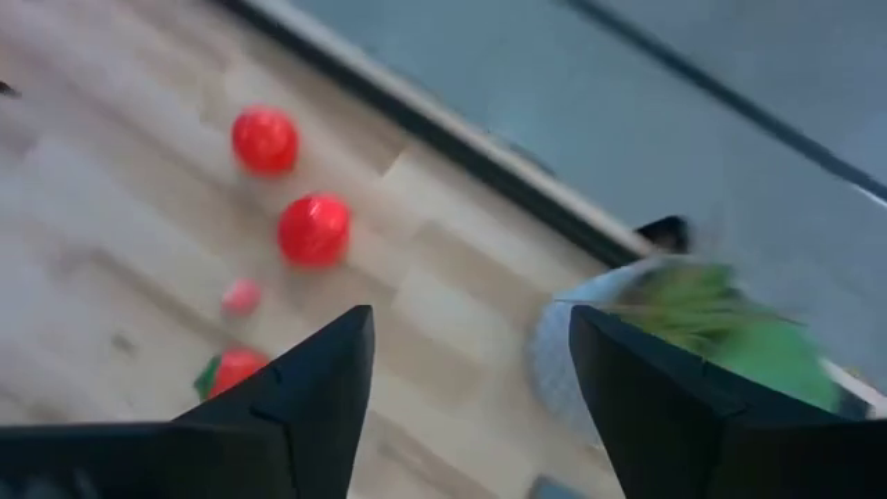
**Question:** Would you say the red ball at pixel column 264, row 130 is wider than 30 millimetres?
A. No
B. Yes
**Answer:** B. Yes

**Question:** The direction from the red cherry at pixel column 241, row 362 to the red ball in the image: down or up?
A. down
B. up
**Answer:** B. up

**Question:** Without touching the camera, which way should the red cherry be moved sideways so that it's centred horizontally in the frame?
A. right
B. left
**Answer:** A. right

